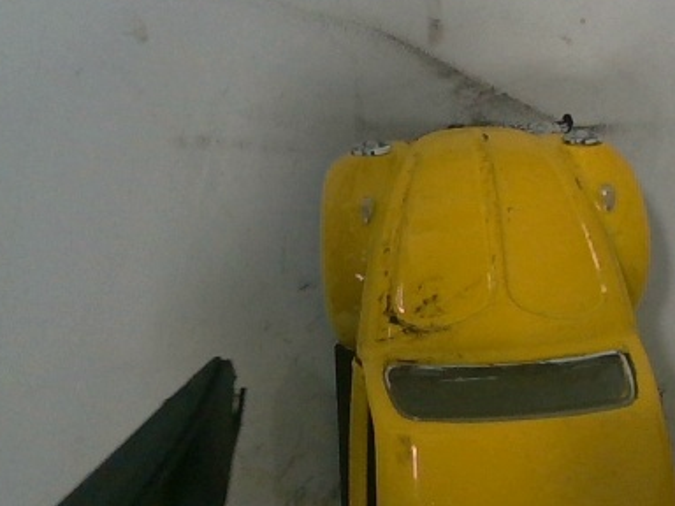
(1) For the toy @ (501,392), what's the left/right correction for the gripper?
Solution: Right: 5 millimetres
